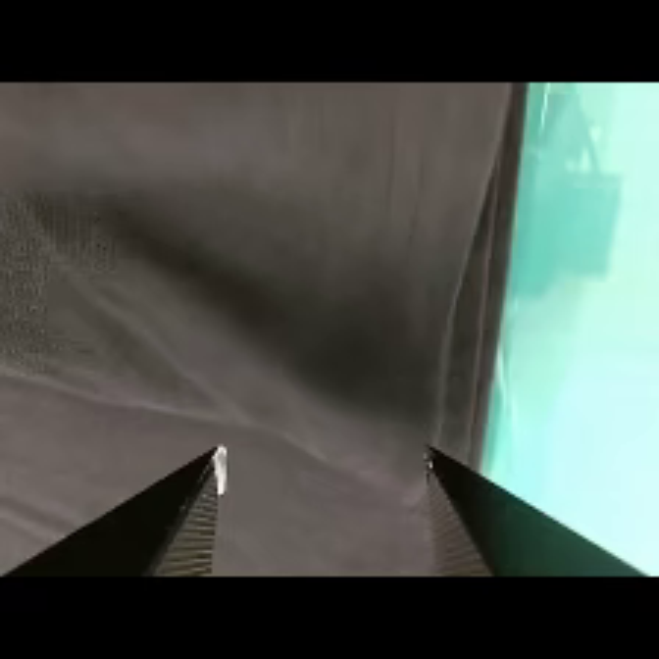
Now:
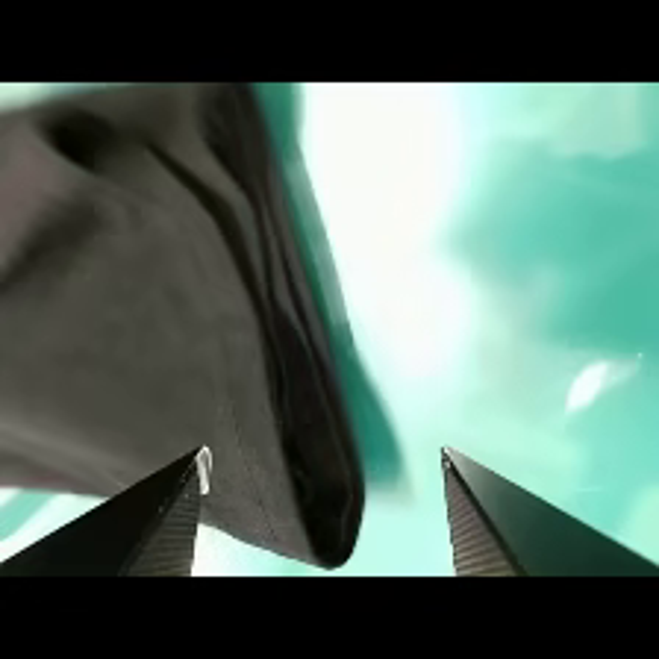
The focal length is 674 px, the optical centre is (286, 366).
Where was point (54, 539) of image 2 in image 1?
on the gripper
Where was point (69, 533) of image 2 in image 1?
on the gripper
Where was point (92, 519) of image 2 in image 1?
on the gripper
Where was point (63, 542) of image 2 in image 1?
on the gripper
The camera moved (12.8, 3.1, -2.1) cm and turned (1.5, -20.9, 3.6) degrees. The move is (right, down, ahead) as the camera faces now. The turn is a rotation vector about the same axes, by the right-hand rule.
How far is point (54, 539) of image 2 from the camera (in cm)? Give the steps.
Match in image 1: it moves with the camera, so can't triangulate
Depth ≈ 11.4 cm
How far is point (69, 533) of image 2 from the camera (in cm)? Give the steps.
Match in image 1: it moves with the camera, so can't triangulate
Depth ≈ 11.6 cm
